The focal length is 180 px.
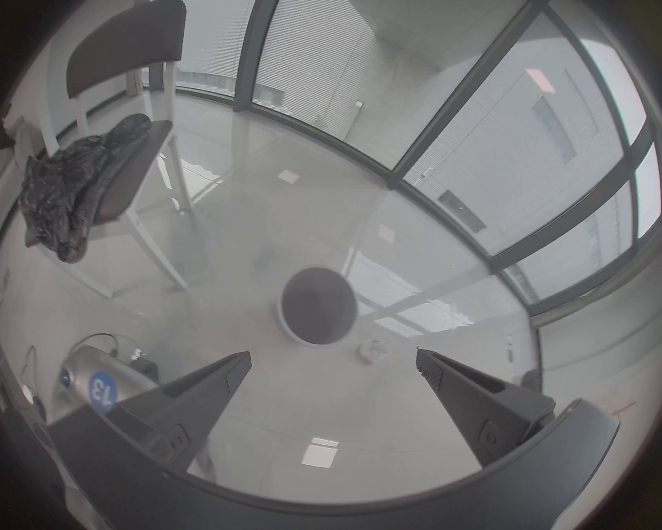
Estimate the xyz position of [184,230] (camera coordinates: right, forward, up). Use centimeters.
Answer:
(-60.1, 60.6, 14.5)

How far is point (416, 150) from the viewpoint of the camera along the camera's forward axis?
3.268 ft

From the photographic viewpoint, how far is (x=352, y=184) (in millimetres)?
1120

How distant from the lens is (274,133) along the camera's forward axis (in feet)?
3.620

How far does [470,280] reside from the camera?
1200 millimetres

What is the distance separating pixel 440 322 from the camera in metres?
0.887

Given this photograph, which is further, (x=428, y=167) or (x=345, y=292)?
(x=428, y=167)

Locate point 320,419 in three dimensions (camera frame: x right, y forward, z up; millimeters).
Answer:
(-33, 514, -549)

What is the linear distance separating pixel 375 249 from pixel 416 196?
724 mm

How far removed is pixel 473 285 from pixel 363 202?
109.7 cm

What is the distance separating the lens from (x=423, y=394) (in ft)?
2.206

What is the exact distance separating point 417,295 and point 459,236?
944mm

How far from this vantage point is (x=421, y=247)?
109.7cm

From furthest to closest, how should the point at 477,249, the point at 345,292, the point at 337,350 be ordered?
the point at 477,249, the point at 337,350, the point at 345,292

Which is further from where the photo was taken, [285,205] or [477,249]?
[477,249]

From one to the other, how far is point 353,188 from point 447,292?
91.1 cm

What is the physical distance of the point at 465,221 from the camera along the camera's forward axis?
1.301m

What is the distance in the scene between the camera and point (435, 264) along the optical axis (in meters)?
1.087

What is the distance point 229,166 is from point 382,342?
45.83 inches

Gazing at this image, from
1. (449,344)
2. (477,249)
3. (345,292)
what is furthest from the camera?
(477,249)

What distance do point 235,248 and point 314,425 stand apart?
736mm

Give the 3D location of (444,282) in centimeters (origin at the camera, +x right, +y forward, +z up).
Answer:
(75.5, 104.7, -11.0)
